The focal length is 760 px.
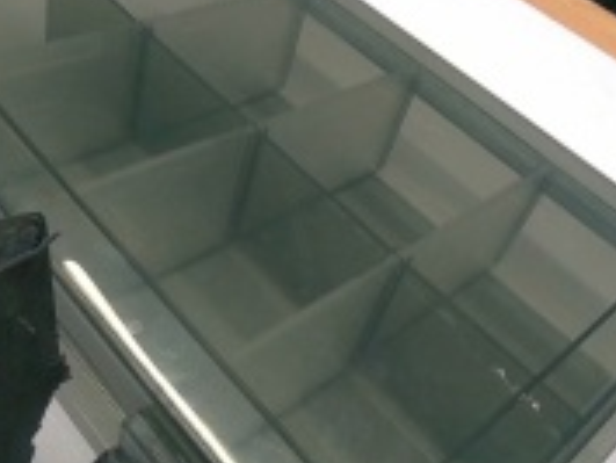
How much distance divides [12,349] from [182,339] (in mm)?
54

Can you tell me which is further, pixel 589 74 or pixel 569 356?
pixel 589 74

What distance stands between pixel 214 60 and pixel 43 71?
0.190 feet

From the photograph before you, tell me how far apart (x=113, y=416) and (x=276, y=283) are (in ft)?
0.239

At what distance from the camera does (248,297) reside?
0.648ft

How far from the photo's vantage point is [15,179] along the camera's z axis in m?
0.145

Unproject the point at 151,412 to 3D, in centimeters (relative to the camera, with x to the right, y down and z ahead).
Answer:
(-2.5, 2.9, 12.1)

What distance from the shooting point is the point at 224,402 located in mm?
122

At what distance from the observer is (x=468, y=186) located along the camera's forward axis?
22.1 centimetres

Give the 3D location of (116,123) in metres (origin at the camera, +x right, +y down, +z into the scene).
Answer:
(-0.055, -0.031, 0.216)

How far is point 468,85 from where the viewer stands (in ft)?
0.705

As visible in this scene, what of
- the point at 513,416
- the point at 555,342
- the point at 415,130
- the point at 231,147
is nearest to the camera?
the point at 513,416

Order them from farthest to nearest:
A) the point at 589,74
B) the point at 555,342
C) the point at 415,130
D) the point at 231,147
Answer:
the point at 589,74, the point at 415,130, the point at 231,147, the point at 555,342

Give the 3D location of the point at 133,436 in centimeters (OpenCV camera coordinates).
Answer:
(-2.7, 3.2, 12.0)

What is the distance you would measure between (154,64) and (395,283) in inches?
3.62

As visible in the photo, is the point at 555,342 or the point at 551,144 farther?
the point at 551,144

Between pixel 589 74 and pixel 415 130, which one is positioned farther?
pixel 589 74

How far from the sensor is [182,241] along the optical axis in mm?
191

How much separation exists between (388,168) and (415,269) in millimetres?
80

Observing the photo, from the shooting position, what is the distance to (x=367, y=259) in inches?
6.68

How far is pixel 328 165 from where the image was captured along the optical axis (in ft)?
0.722

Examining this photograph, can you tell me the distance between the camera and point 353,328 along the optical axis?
0.521 feet

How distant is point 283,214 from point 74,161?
6.8cm
